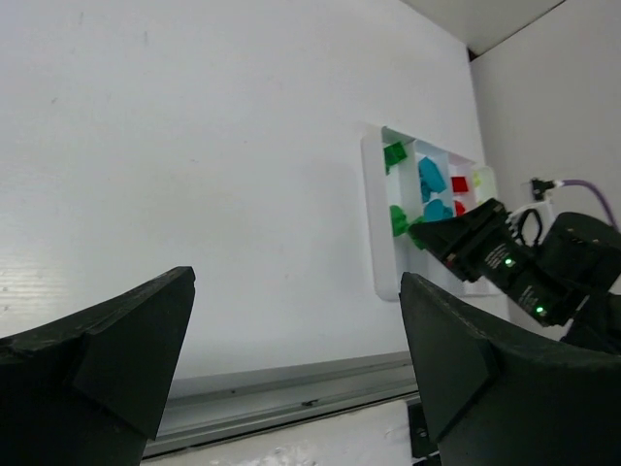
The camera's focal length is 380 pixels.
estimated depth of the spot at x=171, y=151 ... 0.42 m.
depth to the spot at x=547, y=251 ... 0.38 m.
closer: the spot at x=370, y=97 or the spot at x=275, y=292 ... The spot at x=275, y=292.
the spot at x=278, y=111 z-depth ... 0.53 m.
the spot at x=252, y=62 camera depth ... 0.52 m.
